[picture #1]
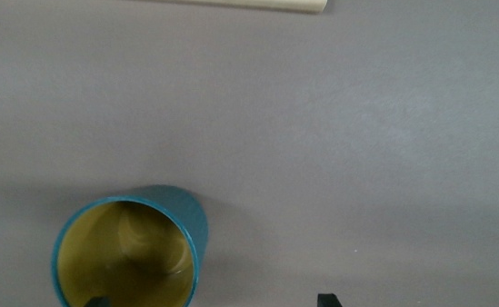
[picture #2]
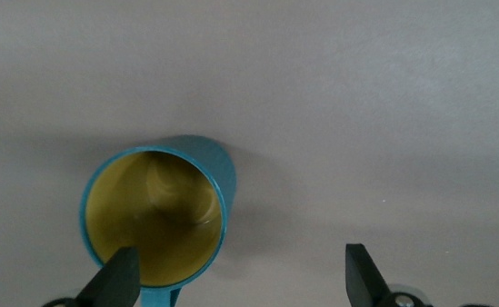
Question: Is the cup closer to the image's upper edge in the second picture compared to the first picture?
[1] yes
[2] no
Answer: 1

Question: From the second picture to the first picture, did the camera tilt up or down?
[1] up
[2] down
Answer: 1

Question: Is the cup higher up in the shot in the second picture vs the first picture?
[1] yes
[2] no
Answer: 1

